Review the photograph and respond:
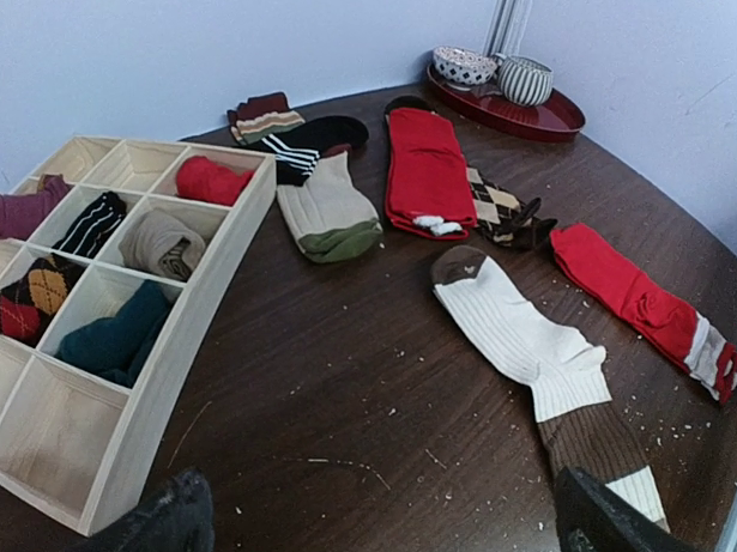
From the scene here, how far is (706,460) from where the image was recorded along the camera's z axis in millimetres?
247

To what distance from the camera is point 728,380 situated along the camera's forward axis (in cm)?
29.0

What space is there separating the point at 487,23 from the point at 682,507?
33.68 inches

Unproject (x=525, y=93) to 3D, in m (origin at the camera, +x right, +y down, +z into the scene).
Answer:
(0.274, -0.323, 0.625)

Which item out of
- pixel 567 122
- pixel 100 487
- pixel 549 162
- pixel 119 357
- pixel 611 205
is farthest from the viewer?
pixel 567 122

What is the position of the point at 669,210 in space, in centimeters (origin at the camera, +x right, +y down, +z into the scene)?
(47.5, -10.9, 51.2)

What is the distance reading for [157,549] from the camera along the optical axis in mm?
65

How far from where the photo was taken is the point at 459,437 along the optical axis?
0.840 ft

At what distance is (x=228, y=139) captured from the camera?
46.4 centimetres

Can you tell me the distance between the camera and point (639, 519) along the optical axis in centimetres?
5.8

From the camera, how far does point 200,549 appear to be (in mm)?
82

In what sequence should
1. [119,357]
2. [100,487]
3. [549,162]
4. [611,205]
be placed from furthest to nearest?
[549,162] > [611,205] > [119,357] > [100,487]

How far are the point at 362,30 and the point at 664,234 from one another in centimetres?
53.9

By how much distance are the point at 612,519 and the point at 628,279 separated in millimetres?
386

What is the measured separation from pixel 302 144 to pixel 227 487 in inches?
14.14

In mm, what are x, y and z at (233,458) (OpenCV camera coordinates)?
(-87, 115, 229)

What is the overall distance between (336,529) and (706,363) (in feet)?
1.246

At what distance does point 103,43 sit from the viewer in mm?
328

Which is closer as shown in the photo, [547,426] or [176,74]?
[547,426]

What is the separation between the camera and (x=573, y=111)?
654 mm

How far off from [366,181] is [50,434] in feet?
1.243

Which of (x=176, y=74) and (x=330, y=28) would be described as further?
(x=330, y=28)

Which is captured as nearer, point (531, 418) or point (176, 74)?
point (531, 418)
